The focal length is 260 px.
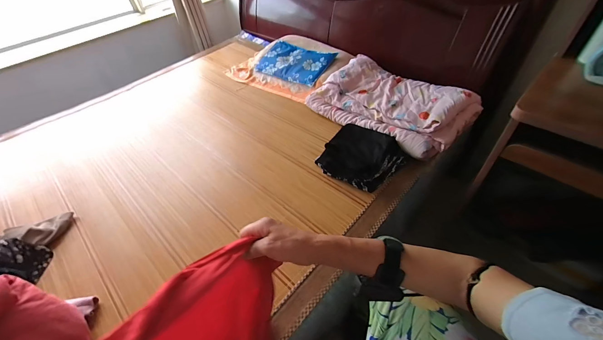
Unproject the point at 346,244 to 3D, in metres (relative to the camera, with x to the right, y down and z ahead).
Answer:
(0.062, 0.103, 0.363)

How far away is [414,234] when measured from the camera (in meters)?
1.233

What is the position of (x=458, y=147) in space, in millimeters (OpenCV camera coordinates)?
(632, -89, 1057)

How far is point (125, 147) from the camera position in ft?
3.501

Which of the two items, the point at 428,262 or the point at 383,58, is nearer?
the point at 428,262

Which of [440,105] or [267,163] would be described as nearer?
[440,105]

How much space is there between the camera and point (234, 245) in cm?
37.9

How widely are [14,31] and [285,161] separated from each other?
1.845 meters

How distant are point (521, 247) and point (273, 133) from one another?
1153 mm

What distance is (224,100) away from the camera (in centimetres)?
130.4

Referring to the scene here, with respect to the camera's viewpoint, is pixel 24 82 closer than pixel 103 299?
No

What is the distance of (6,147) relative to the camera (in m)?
1.127

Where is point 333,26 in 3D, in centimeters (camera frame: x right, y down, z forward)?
(28.4, -127.3, 233.1)

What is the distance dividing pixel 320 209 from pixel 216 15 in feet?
6.318

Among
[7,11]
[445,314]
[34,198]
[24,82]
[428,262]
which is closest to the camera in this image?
[428,262]

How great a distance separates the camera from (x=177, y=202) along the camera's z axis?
0.840m

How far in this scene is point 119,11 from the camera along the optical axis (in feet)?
5.827

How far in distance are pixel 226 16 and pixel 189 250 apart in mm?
1919

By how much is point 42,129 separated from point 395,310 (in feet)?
5.286

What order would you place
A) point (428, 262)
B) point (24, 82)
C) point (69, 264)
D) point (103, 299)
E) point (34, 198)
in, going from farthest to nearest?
point (24, 82)
point (34, 198)
point (69, 264)
point (103, 299)
point (428, 262)

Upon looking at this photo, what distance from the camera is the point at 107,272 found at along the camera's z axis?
2.275 feet

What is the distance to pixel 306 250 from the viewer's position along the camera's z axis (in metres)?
0.371

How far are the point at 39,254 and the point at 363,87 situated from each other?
115.4 cm
